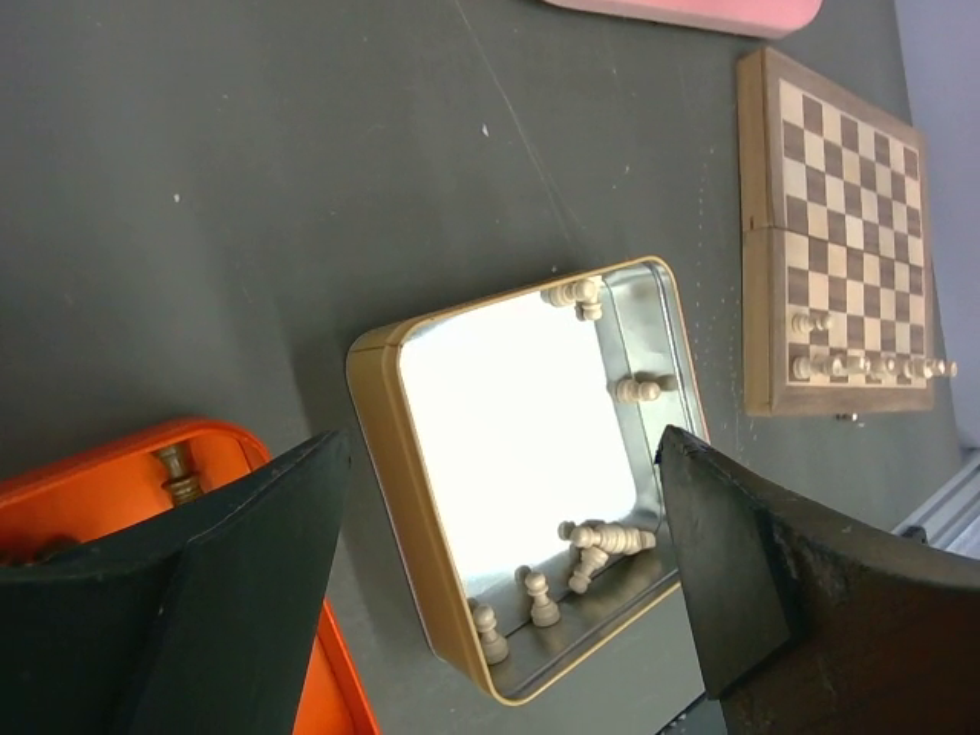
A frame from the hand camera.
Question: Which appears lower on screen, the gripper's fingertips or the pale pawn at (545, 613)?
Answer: The pale pawn at (545, 613).

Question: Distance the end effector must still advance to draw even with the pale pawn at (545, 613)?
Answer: 2.7 cm.

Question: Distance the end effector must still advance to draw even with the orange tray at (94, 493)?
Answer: 2.6 cm.

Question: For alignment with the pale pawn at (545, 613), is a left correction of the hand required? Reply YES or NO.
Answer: NO.

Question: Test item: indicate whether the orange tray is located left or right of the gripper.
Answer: Left.

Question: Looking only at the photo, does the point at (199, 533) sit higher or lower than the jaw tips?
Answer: Lower.

